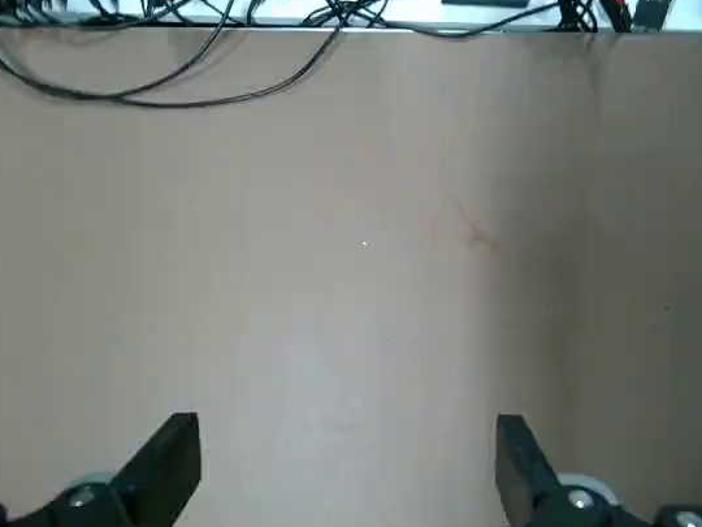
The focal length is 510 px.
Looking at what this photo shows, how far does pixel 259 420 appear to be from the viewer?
0.587 m

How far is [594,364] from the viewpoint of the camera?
52.9cm

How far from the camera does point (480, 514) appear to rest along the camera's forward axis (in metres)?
0.543

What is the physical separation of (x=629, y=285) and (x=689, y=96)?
215mm

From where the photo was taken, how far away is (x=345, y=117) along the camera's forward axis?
583 mm

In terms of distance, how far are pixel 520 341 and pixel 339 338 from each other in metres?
0.200

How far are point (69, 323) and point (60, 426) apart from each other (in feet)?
0.407

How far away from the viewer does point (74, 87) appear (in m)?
0.640

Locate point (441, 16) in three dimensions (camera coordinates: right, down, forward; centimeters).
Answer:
(10.4, -28.3, 56.8)

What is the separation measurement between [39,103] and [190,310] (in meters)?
0.328

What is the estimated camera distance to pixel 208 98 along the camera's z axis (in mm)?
611

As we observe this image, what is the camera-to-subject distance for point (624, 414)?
52.2 cm

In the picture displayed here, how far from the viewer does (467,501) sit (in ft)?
1.791

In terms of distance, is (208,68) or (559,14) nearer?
(559,14)

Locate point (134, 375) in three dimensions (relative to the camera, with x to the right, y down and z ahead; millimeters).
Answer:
(-257, 133, 614)

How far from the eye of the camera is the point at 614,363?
1.724ft

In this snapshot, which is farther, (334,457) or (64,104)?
(64,104)

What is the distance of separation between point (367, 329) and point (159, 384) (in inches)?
10.12

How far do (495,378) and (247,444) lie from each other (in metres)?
0.293

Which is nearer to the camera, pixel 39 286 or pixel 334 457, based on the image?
pixel 334 457

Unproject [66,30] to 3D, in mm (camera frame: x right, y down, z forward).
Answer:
(-356, -292, 644)
